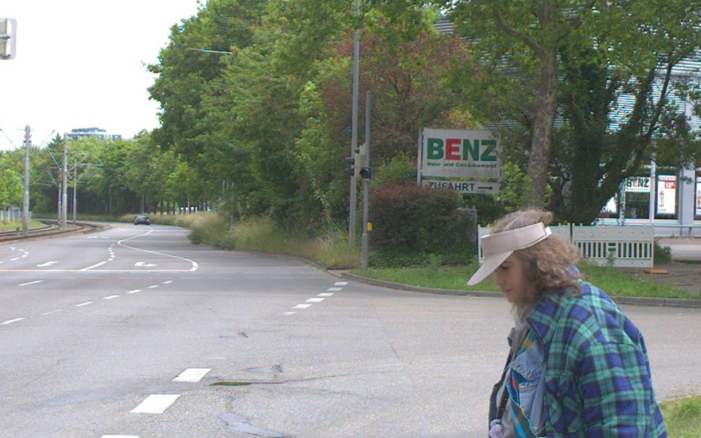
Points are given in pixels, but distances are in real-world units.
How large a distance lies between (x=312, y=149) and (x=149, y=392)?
47824mm

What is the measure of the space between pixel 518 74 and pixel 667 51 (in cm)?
625

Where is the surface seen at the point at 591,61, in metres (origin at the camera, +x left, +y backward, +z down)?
(-5.70, -50.47, -3.68)

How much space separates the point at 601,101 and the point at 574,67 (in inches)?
253

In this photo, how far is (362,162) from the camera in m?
59.1

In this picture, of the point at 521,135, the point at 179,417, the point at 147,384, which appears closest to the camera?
the point at 179,417

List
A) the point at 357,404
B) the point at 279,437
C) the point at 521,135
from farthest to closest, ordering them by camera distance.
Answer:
the point at 521,135 > the point at 357,404 > the point at 279,437

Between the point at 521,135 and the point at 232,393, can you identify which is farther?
the point at 521,135

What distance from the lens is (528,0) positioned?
4539 cm

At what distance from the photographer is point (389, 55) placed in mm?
58723

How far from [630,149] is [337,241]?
14494 millimetres

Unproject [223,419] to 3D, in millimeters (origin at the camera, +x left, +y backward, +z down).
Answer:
(929, -15574, 1456)

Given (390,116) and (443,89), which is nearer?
(390,116)

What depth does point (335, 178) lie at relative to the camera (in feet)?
206

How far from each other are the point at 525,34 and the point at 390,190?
259 inches

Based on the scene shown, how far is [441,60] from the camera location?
51.2 metres

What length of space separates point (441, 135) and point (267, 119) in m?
16.9

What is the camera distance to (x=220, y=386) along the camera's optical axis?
60.3 feet

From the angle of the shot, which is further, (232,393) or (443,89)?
(443,89)

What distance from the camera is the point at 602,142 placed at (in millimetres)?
53719

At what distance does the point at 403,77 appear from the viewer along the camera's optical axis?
189 feet

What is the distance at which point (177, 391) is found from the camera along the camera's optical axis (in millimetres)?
17770

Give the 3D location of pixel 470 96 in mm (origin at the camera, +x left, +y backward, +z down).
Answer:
(-2960, -52556, -3009)
